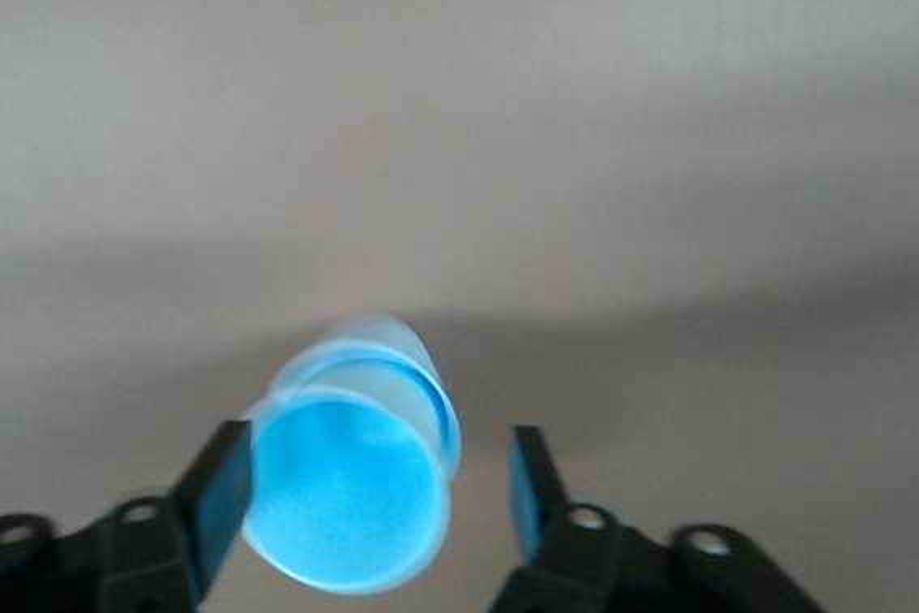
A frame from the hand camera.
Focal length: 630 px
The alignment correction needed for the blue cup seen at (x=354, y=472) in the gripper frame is 1.2 centimeters left and 2.0 centimeters down.
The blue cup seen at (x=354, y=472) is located 4.8 centimeters from the end effector's fingertips.
